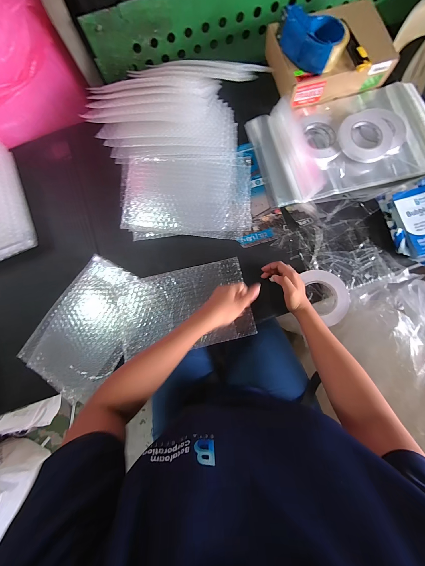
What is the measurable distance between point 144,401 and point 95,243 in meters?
0.417

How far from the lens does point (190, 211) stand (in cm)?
55.6

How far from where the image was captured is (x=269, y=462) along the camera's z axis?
0.220 meters

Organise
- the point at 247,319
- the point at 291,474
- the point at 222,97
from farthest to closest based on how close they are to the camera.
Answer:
the point at 222,97
the point at 247,319
the point at 291,474

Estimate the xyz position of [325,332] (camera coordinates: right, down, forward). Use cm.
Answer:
(20.3, 8.9, 41.2)

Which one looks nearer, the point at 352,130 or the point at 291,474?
the point at 291,474

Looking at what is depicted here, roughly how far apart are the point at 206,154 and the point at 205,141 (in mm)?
29

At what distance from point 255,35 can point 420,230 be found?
2.400ft

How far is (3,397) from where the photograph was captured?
0.548 meters

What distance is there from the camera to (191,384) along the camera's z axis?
49.8cm

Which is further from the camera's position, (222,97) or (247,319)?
(222,97)

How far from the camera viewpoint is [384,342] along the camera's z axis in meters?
0.474

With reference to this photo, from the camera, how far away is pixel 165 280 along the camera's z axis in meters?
0.543

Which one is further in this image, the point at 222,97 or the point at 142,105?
the point at 222,97

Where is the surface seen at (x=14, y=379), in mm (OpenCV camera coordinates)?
(-489, 238, 567)

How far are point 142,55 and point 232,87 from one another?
0.932 feet

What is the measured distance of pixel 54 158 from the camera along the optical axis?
0.631 metres

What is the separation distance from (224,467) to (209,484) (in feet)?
0.064

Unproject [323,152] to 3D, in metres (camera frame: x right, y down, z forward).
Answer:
(0.273, -0.320, 0.563)

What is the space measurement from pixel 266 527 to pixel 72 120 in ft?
3.378

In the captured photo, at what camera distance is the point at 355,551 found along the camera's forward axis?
16.5 cm

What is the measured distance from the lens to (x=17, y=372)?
57.4 cm

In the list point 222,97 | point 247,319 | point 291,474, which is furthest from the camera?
point 222,97
